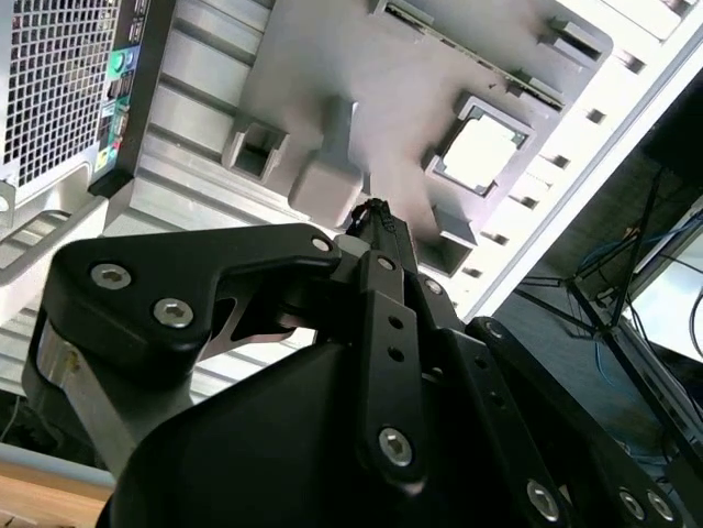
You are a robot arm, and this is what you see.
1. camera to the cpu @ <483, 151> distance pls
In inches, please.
approx. 12.5 inches
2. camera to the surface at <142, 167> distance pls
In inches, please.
approx. 13.8 inches
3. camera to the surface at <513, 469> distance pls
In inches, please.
approx. 2.8 inches
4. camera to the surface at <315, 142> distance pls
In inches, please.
approx. 13.1 inches
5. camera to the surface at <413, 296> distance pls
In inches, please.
approx. 4.9 inches
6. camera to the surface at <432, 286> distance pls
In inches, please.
approx. 5.1 inches
